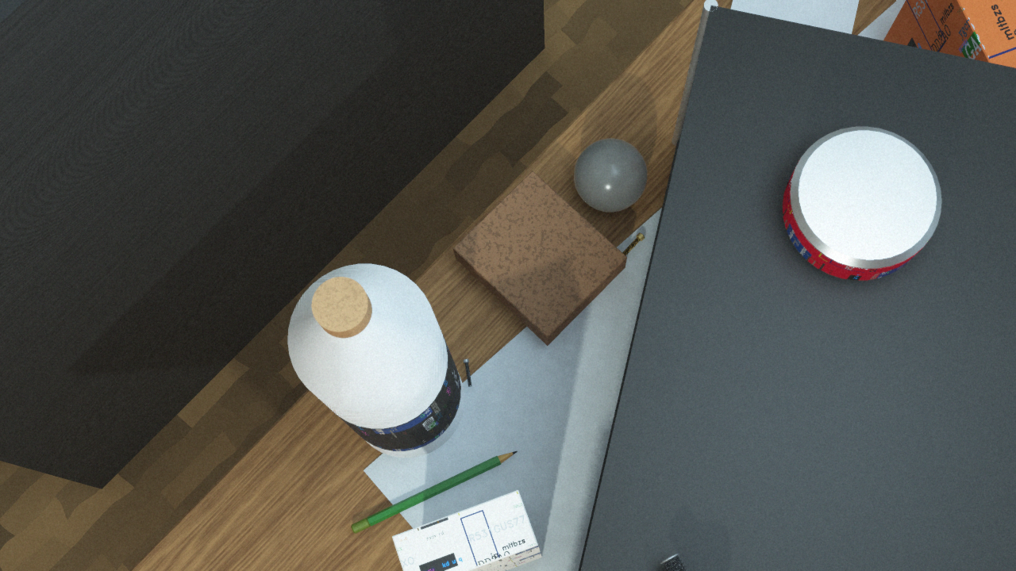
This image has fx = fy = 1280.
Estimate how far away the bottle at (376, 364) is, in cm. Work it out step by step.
True size ≈ 8.3 cm
Edges: (334, 411), (430, 306)
Size in pixels = √((430 − 334)² + (411 − 306)²) = 142 px
Distance from the camera = focal length × true size ÷ size in pixels = 1280 × 8.3 ÷ 142 = 74.8 cm
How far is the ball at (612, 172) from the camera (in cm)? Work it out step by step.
True size ≈ 5.5 cm
Edges: (584, 201), (636, 149)
Size in pixels = √((636 − 584)² + (201 − 149)²) = 74 px
Distance from the camera = focal length × true size ÷ size in pixels = 1280 × 5.5 ÷ 74 = 95.1 cm
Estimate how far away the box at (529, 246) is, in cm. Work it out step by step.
True size ≈ 10.4 cm
Edges: (491, 210), (589, 303)
Size in pixels = √((589 − 491)² + (303 − 210)²) = 135 px
Distance from the camera = focal length × true size ÷ size in pixels = 1280 × 10.4 ÷ 135 = 98.6 cm
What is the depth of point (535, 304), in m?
0.96
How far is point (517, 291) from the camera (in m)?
0.96
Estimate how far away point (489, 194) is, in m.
1.77
